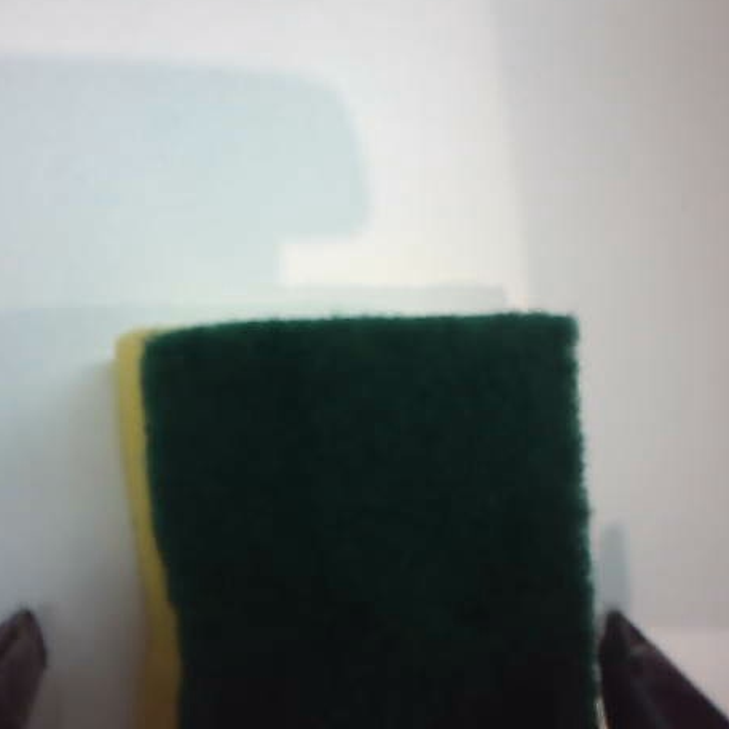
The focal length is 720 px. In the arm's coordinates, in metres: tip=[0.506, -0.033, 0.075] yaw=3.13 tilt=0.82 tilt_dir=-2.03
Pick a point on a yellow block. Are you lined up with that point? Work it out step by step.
Yellow block: pixel (153, 688)
Going straight down, the gripper lands at: (304, 631)
Offset right in the image ≈ -0.015 m
Offset up in the image ≈ -0.011 m
Image right, in the arm's axes = (cos(yaw), sin(yaw)) = (cos(3.13), sin(3.13)) = (-1.000, 0.012)
Image up, in the arm's axes = (-sin(yaw), cos(yaw)) = (-0.012, -1.000)
Move = offset right * image right + offset up * image up = -0.015 * (-1.000, 0.012) + (-0.011) * (-0.012, -1.000) = (0.015, 0.011) m
New position = tip + move = (0.506, -0.033) + (0.015, 0.011) = (0.521, -0.022) m
Distance to move = sqrt(0.015^2 + 0.011^2) = 0.019 m
Lined up (within 0.02 m)? 0.019 < 0.02, so yes
